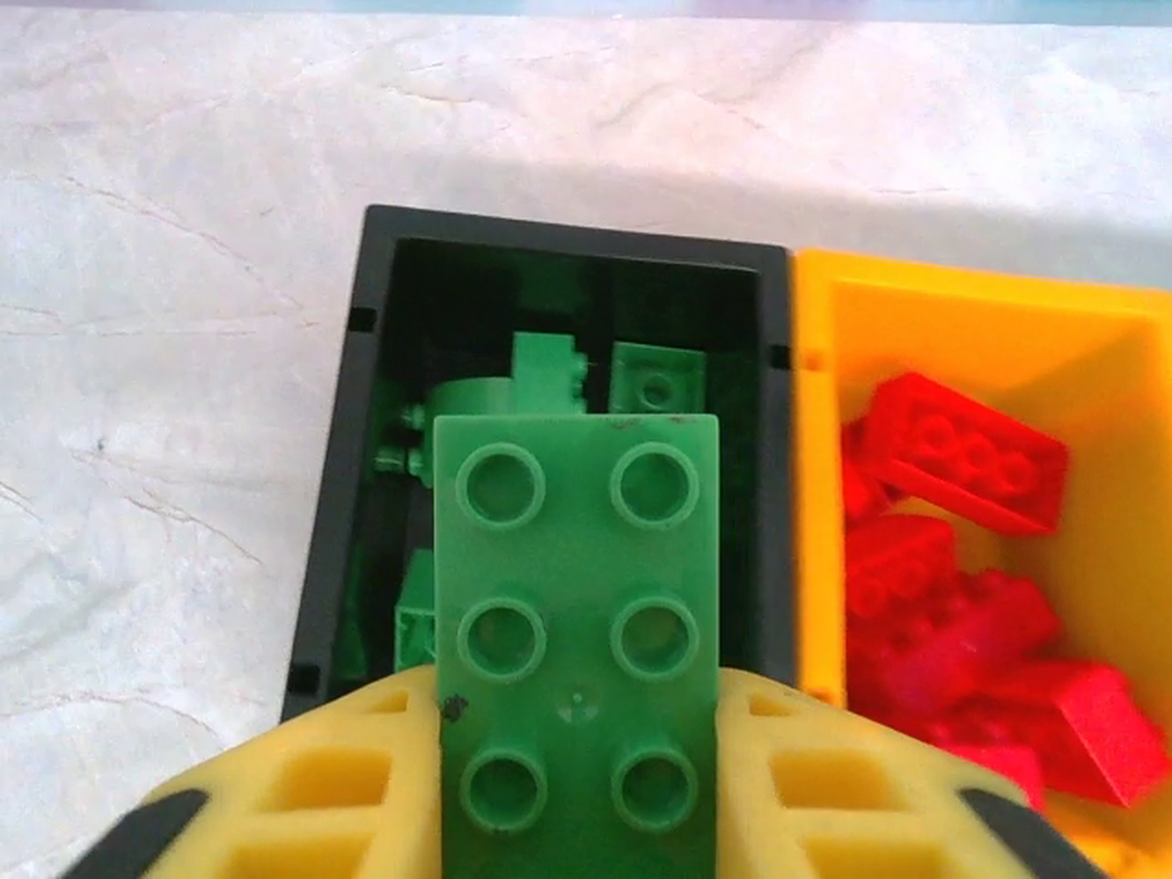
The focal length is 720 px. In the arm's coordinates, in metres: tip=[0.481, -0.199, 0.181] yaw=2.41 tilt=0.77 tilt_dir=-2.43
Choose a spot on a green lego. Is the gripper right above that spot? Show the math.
Green lego: at (575, 520)
Where the gripper would land: (581, 714)
Error right in the image ≈ -0.004 m
Error up in the image ≈ 0.021 m
Image right, in the arm's axes = (cos(yaw), sin(yaw)) = (cos(2.41), sin(2.41)) = (-0.744, 0.668)
Image up, in the arm's axes = (-sin(yaw), cos(yaw)) = (-0.668, -0.744)
Move = error right × image right + error up × image up = -0.004 × (-0.744, 0.668) + 0.021 × (-0.668, -0.744) = (-0.011, -0.018) m
Goal = tip + move = (0.481, -0.199) + (-0.011, -0.018) = (0.470, -0.217) m
Distance to move = √((-0.011)² + (-0.018)²) = 0.021 m
Lined up (within 0.02 m)? 0.021 ≥ 0.02, so no
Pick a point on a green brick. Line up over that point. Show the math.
Green brick: at (416, 599)
Where the gripper would land: (581, 714)
Error right in the image ≈ -0.033 m
Error up in the image ≈ 0.027 m
Image right, in the arm's axes = (cos(yaw), sin(yaw)) = (cos(2.41), sin(2.41)) = (-0.744, 0.668)
Image up, in the arm's axes = (-sin(yaw), cos(yaw)) = (-0.668, -0.744)
Move = error right × image right + error up × image up = -0.033 × (-0.744, 0.668) + 0.027 × (-0.668, -0.744) = (0.007, -0.042) m
Goal = tip + move = (0.481, -0.199) + (0.007, -0.042) = (0.488, -0.241) m
Distance to move = √(0.007² + (-0.042)²) = 0.043 m
Lined up already (within 0.02 m)? 0.043 ≥ 0.02, so no
